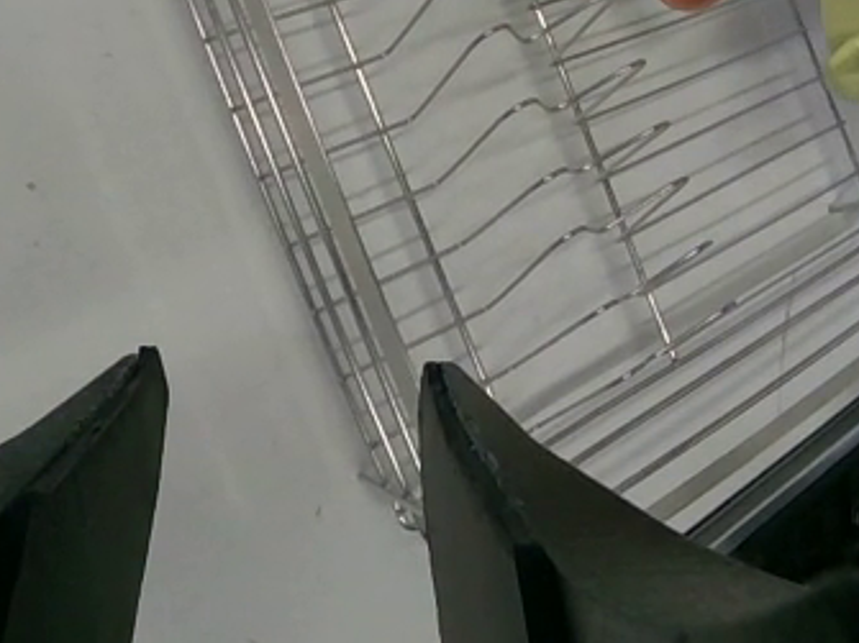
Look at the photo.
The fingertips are 259 millimetres off the work surface.
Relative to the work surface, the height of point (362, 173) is 0 millimetres.
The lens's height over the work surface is 396 millimetres.
